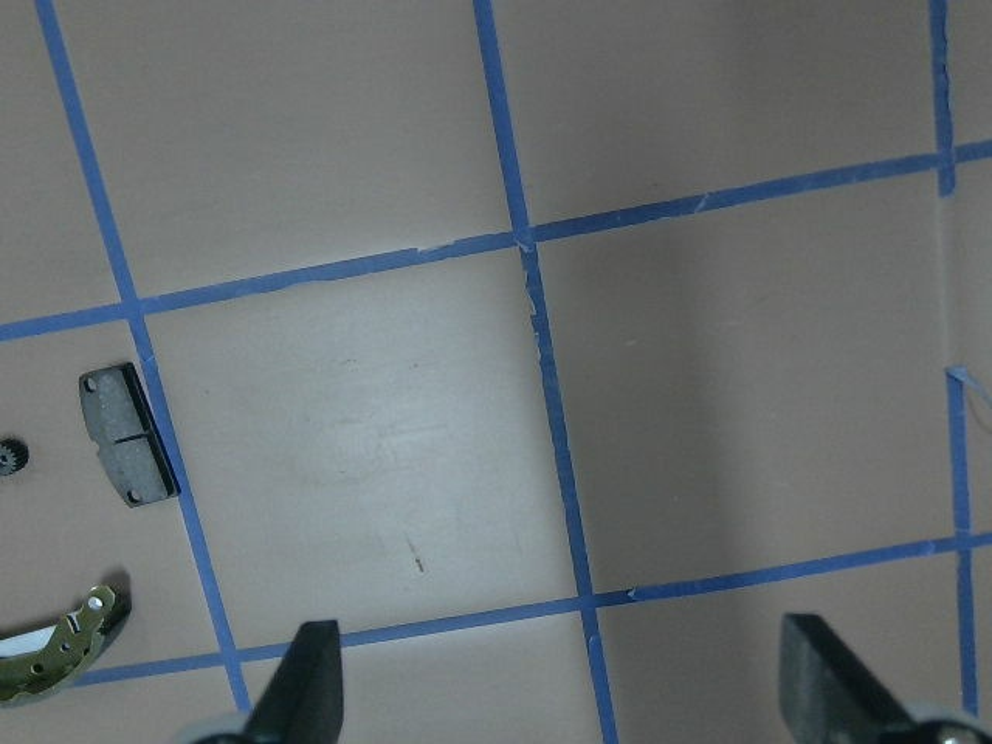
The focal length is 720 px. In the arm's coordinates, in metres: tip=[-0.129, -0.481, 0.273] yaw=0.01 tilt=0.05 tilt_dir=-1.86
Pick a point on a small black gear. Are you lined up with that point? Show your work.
Small black gear: at (11, 448)
Going straight down, the gripper lands at: (530, 391)
Gap right in the picture ≈ -0.326 m
Gap up in the picture ≈ -0.029 m
Picture right, in the arm's axes = (cos(yaw), sin(yaw)) = (cos(0.01), sin(0.01)) = (1.000, 0.010)
Picture up, in the arm's axes = (-sin(yaw), cos(yaw)) = (-0.010, 1.000)
Move = gap right × picture right + gap up × picture up = -0.326 × (1.000, 0.010) + (-0.029) × (-0.010, 1.000) = (-0.326, -0.032) m
New position = tip + move = (-0.129, -0.481) + (-0.326, -0.032) = (-0.455, -0.513) m
Length of the move = √((-0.326)² + (-0.032)²) = 0.328 m
Lined up (within 0.02 m)? 0.328 ≥ 0.02, so no
